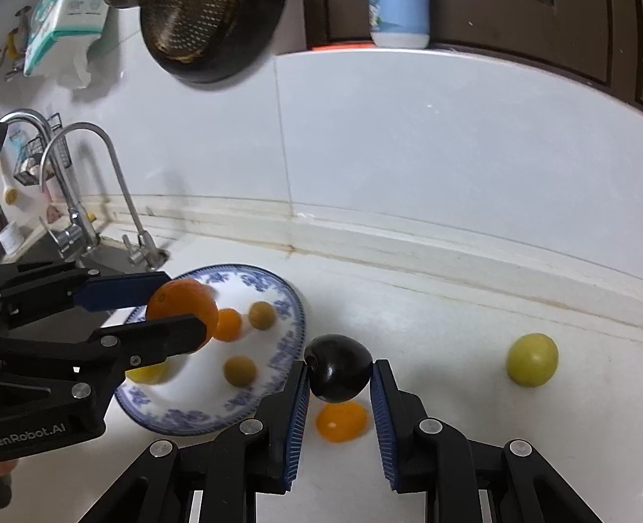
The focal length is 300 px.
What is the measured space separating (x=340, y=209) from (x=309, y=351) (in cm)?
25.9

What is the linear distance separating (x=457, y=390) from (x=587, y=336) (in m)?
0.186

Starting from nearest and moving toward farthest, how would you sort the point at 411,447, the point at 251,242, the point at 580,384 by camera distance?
1. the point at 411,447
2. the point at 580,384
3. the point at 251,242

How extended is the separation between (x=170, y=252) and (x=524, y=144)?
0.485 meters

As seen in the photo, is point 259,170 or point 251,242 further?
point 251,242

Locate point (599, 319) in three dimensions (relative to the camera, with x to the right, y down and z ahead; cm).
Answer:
(33.6, 6.1, 24.8)

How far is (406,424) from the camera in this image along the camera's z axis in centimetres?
7.6

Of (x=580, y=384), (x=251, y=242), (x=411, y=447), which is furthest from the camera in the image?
(x=251, y=242)

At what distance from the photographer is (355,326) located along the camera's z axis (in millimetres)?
291

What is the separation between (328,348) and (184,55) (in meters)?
0.347

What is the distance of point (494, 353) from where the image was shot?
24.4 centimetres

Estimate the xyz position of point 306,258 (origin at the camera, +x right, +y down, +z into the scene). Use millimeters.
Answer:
(-19, -4, 386)

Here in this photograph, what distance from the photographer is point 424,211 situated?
1.025 feet

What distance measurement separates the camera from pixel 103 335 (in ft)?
0.312

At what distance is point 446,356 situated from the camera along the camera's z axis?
0.250 m

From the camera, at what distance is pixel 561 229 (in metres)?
0.246

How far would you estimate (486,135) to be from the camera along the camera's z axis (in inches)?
9.30

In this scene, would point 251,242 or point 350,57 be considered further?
point 251,242

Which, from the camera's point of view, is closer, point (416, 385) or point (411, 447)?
point (411, 447)

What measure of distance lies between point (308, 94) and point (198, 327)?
0.261 m

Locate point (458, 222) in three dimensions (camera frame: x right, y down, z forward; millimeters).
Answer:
(145, -44, 301)

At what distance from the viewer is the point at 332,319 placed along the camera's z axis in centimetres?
30.2

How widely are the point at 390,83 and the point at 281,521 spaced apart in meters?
0.369
